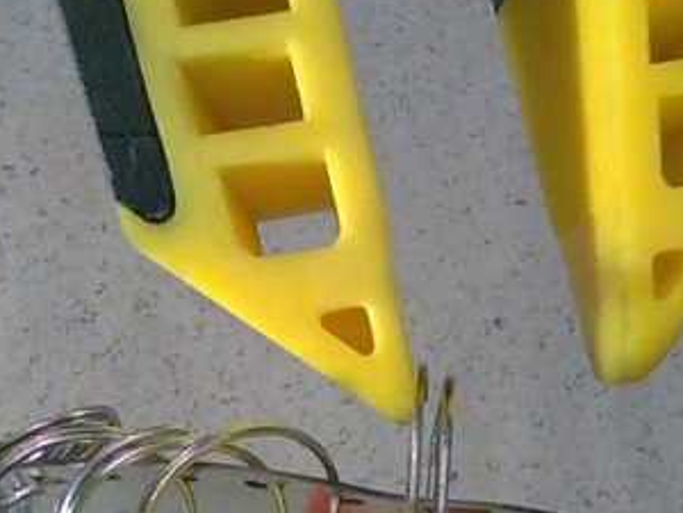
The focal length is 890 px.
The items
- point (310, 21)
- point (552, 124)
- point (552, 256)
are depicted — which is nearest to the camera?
point (310, 21)

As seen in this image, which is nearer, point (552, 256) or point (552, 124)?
point (552, 124)

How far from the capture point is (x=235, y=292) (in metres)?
0.092

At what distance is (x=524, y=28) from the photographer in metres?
0.121

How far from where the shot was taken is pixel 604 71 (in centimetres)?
9.1

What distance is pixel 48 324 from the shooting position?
13.94 inches

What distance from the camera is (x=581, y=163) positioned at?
3.98 inches

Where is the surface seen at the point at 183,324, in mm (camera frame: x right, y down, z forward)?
(-63, 27, 364)

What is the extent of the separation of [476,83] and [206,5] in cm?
37.0

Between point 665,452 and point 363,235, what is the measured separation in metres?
0.329

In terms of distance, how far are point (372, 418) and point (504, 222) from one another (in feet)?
0.380

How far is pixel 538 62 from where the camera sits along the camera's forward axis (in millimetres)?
116

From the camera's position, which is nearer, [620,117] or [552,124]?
[620,117]

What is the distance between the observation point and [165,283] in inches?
14.57

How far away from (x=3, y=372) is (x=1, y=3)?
0.579 feet

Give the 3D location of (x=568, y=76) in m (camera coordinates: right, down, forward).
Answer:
(0.027, -0.021, 0.102)

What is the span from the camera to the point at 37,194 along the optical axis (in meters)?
0.377

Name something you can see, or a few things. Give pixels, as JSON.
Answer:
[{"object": "keyring", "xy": [431, 443]}]
